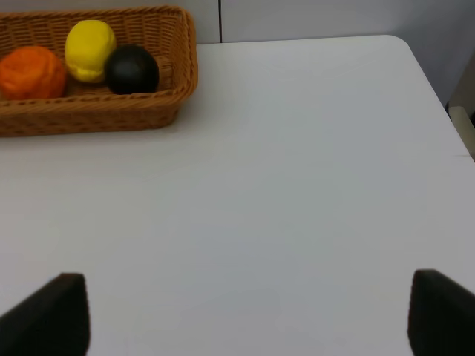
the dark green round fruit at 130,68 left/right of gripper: left
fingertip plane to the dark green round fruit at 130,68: 42.3 centimetres
